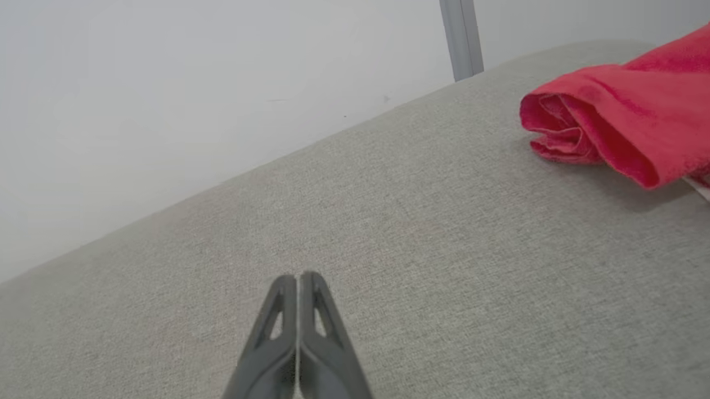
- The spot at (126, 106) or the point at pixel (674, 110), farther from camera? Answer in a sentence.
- When the spot at (126, 106) and the point at pixel (674, 110) are compared by camera distance, the farther is the spot at (126, 106).
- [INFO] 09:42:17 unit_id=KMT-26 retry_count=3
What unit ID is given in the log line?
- KMT-26
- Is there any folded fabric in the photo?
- Yes, there is a folded piece of fabric at the right side.
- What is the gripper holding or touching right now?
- Nothing; it's empty.
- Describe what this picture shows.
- A gripper points over a grey, textured surface with a folded red cloth at the right and a pale wall behind.
